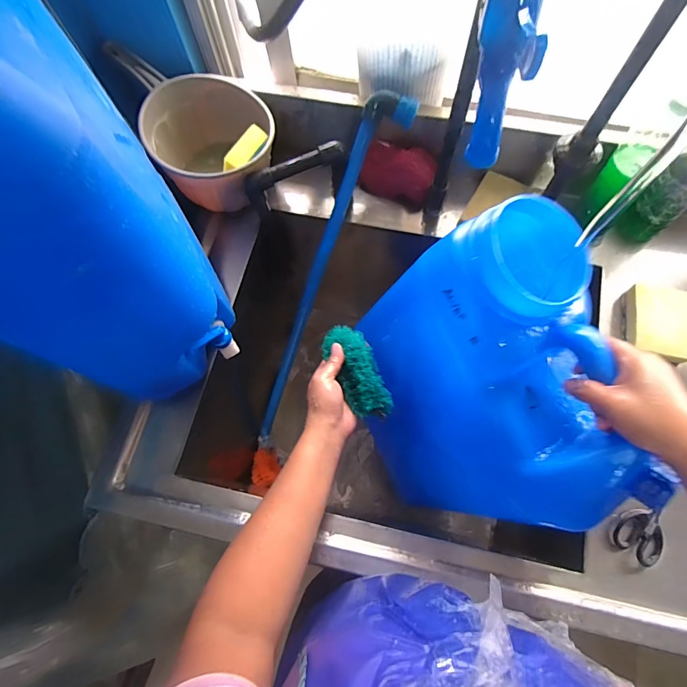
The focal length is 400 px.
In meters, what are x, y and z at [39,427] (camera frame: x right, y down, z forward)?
(-0.477, 0.134, 0.642)

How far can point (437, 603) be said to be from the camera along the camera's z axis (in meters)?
0.355

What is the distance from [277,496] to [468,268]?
11.59 inches

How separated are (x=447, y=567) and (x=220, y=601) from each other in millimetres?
266

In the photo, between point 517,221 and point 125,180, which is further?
point 517,221

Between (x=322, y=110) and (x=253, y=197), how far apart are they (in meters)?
0.165

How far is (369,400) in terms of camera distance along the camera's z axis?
46.3cm

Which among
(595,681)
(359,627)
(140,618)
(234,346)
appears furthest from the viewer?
(140,618)

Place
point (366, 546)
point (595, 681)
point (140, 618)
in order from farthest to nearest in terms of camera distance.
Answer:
point (140, 618), point (366, 546), point (595, 681)

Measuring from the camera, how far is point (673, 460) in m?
0.300

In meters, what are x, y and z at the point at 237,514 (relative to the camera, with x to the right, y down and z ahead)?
(-0.132, 0.214, 0.493)

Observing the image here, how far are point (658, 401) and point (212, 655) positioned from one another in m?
0.402

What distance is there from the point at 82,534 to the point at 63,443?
0.670ft

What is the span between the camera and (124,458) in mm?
533

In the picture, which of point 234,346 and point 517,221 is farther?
point 234,346

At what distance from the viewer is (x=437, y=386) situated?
44.1 cm

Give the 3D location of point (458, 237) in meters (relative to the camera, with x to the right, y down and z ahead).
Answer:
(0.110, -0.100, 0.390)

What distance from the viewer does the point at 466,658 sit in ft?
0.785

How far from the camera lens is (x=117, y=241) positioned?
0.300m

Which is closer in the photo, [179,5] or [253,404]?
[179,5]

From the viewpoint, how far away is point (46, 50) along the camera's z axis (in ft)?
0.910

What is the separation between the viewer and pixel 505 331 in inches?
14.92

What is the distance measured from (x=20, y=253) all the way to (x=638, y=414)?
458 millimetres
